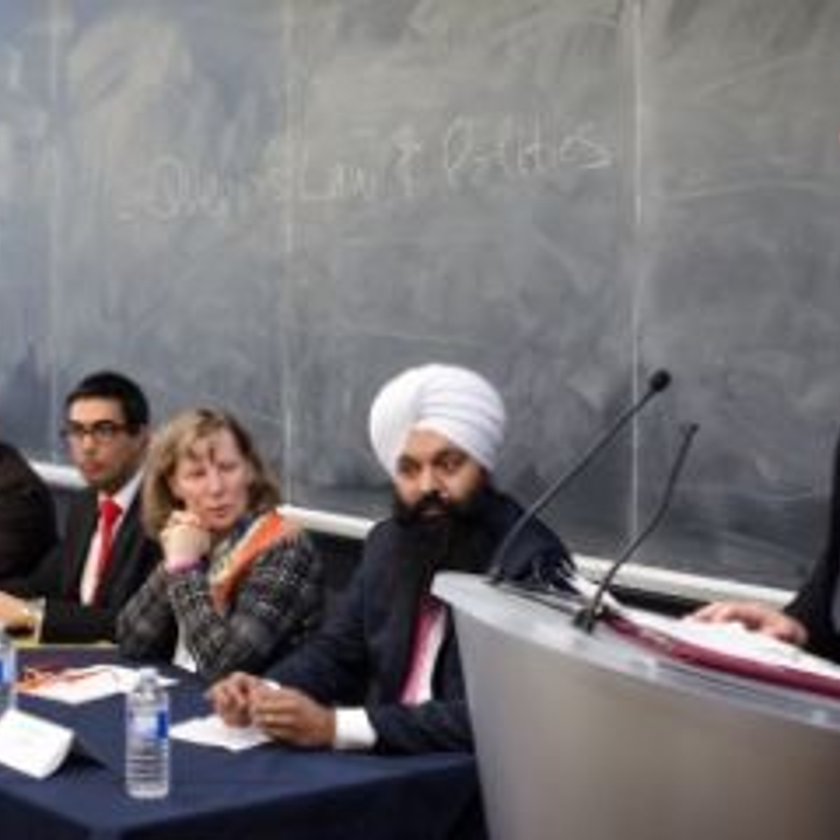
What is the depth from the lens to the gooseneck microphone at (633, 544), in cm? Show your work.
Edge pixels: (700, 427), (583, 629)
Real span parallel to the image plane ≈ 19.9 cm
Span in the image = √((700 - 583)² + (629 - 427)²) = 233 px
Focal length ≈ 1810 px
Distance from the camera = focal length · real span / span in the image = 1810 · 19.9 / 233 = 154.6 cm
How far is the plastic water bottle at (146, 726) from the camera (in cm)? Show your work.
Edge pixels: (147, 669), (146, 800)
Real span parallel to the image plane ≈ 17.1 cm
Span in the image = √((147 - 146)² + (800 - 669)²) = 131 px
Distance from the camera = focal length · real span / span in the image = 1810 · 17.1 / 131 = 236.3 cm
